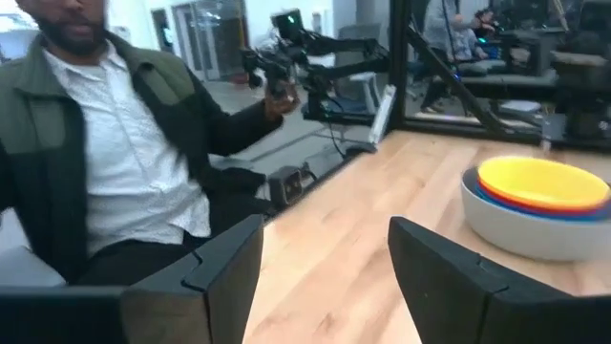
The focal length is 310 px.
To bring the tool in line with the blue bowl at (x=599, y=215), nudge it right.
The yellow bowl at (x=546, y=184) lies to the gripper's right.
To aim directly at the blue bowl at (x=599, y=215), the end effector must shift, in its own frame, down.
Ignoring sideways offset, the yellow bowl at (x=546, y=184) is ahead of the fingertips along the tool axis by 9.5 inches.
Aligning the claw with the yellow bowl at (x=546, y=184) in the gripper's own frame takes 11.0 inches to the right and 3.3 inches down.
